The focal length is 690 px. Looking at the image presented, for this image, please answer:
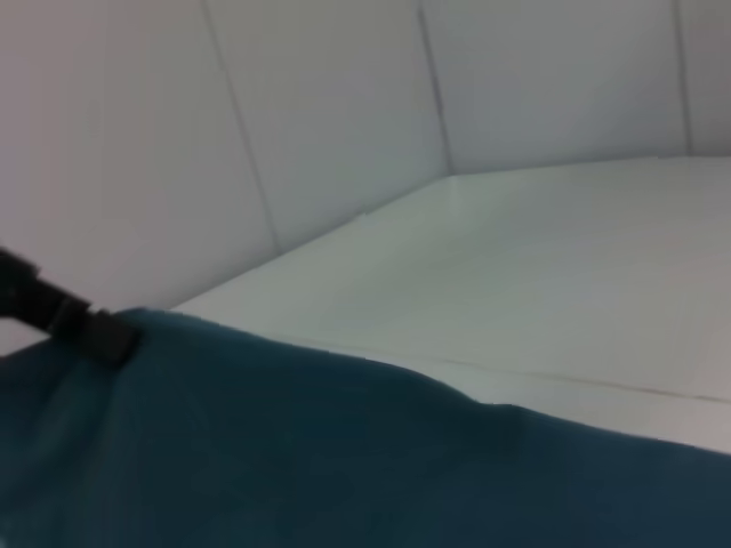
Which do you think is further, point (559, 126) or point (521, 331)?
point (559, 126)

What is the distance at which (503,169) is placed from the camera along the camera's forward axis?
1124 millimetres

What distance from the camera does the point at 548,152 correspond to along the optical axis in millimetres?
1058

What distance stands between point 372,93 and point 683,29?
43.5 cm

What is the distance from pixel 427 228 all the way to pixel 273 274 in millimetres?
205

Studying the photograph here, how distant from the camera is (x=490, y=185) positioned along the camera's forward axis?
104.7 centimetres

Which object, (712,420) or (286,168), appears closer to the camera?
(712,420)

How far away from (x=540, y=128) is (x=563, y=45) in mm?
123

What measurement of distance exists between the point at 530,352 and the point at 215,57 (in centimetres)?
59.9

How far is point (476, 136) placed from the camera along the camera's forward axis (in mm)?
1135

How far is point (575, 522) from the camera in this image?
1.022 ft

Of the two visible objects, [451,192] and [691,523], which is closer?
[691,523]

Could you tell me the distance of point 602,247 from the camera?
2.167 feet

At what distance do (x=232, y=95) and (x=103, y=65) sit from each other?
0.551ft

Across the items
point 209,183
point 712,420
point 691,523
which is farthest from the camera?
point 209,183

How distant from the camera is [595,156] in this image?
1.012 m

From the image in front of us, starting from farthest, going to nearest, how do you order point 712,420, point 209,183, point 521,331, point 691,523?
point 209,183, point 521,331, point 712,420, point 691,523

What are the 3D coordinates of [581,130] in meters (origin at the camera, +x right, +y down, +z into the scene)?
(0.305, -0.213, 1.011)

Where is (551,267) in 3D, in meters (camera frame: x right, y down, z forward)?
(0.165, -0.009, 0.641)

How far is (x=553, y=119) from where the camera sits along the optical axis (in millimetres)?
1036

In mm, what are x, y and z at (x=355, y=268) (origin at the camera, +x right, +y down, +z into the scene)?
(-19, -9, 795)

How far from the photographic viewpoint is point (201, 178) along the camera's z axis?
34.37 inches

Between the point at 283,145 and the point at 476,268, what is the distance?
39.3cm
